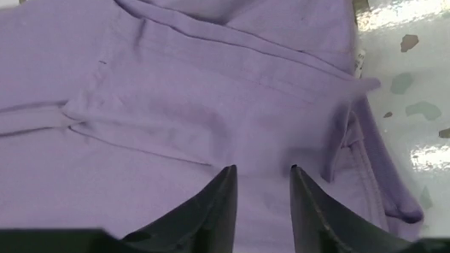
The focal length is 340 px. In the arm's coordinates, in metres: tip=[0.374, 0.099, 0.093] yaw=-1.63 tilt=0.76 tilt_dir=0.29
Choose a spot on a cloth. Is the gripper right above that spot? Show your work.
Cloth: pixel (195, 58)
Going straight down, the gripper lands at: (295, 146)
Gap right in the picture ≈ -0.066 m
Gap up in the picture ≈ 0.055 m
Picture right, in the arm's axes = (cos(yaw), sin(yaw)) = (cos(-1.63), sin(-1.63)) = (-0.059, -0.998)
Picture up, in the arm's axes = (-sin(yaw), cos(yaw)) = (0.998, -0.059)
Move = gap right · picture right + gap up · picture up = -0.066 · (-0.059, -0.998) + 0.055 · (0.998, -0.059) = (0.059, 0.063) m
Goal = tip + move = (0.374, 0.099) + (0.059, 0.063) = (0.433, 0.162) m
Distance to move = √(0.059² + 0.063²) = 0.086 m
Lined up (within 0.02 m)? 0.086 ≥ 0.02, so no
